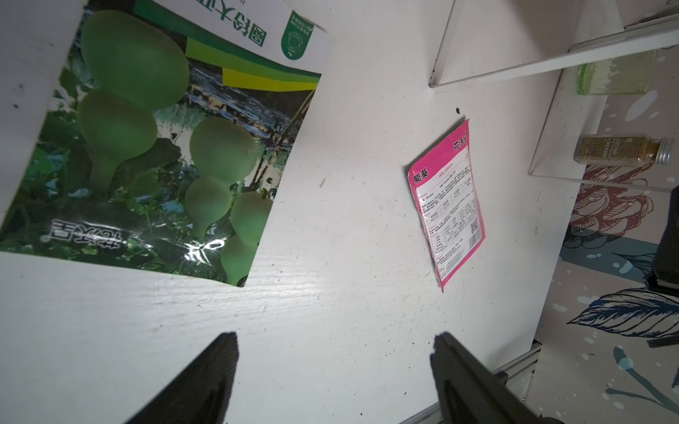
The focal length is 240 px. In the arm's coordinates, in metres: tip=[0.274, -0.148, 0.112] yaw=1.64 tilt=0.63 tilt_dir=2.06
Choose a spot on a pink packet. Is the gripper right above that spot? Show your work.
Pink packet: pixel (439, 175)
Where the gripper would land: (261, 252)
Gap right in the picture: about 0.199 m
Gap up in the picture: about 0.042 m
Picture right, in the arm's axes = (cos(yaw), sin(yaw)) = (cos(1.64), sin(1.64)) = (-0.069, 0.998)
Picture up, in the arm's axes = (-sin(yaw), cos(yaw)) = (-0.998, -0.069)
Move = gap right * picture right + gap up * picture up = 0.199 * (-0.069, 0.998) + 0.042 * (-0.998, -0.069) = (-0.056, 0.196) m
New position = tip + move = (0.274, -0.148) + (-0.056, 0.196) = (0.218, 0.048) m
Distance to move = sqrt((-0.056)^2 + 0.196^2) = 0.204 m
Lined up (within 0.02 m)? 0.204 >= 0.02, so no
